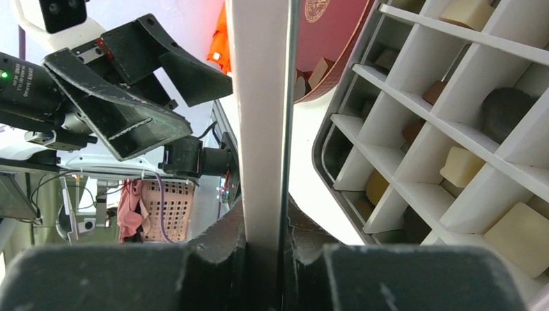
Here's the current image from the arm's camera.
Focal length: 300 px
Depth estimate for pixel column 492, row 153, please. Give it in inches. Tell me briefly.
Measured from the camera, pixel column 492, row 153 is 5.8 in away.
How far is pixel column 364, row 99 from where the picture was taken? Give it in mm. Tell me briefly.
Looking through the camera, pixel column 364, row 99 is about 264 mm away.
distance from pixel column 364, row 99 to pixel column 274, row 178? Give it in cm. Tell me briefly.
The estimated distance from pixel column 274, row 178 to pixel column 364, row 99 is 21.4 cm.
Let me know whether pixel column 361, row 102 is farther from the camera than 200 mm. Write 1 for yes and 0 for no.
1
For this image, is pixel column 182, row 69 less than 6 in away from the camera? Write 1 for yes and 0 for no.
0
